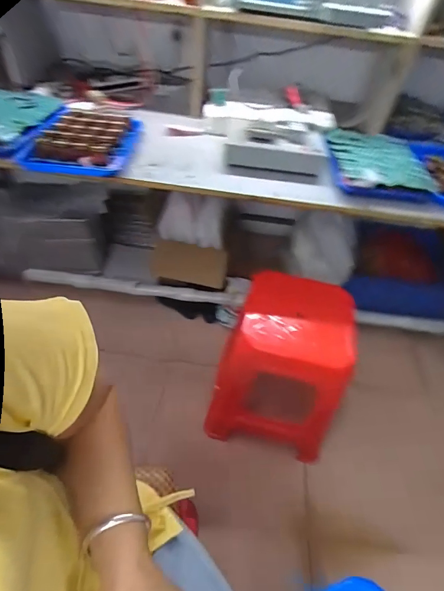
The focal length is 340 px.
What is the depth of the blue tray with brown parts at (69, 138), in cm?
91.4
